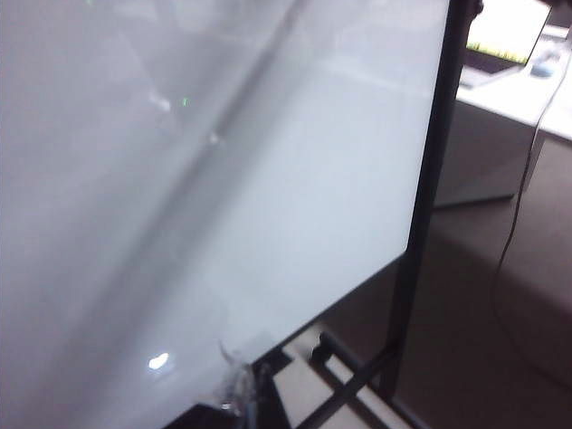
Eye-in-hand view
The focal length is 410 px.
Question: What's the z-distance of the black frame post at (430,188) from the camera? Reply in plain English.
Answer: Along the camera's viewing axis, the black frame post at (430,188) is 69.3 cm out.

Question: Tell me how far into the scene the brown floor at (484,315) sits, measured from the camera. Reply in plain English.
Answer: Relative to the camera, the brown floor at (484,315) sits at a depth of 147.2 cm.

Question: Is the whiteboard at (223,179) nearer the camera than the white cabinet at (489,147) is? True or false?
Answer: true

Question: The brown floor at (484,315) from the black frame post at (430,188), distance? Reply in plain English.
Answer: The distance of the brown floor at (484,315) from the black frame post at (430,188) is about 99.7 cm.

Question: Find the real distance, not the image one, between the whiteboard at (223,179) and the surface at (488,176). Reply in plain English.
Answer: The 3D distance between the whiteboard at (223,179) and the surface at (488,176) comes to 172.8 cm.

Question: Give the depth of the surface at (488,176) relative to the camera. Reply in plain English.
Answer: The depth of the surface at (488,176) is 184.0 cm.

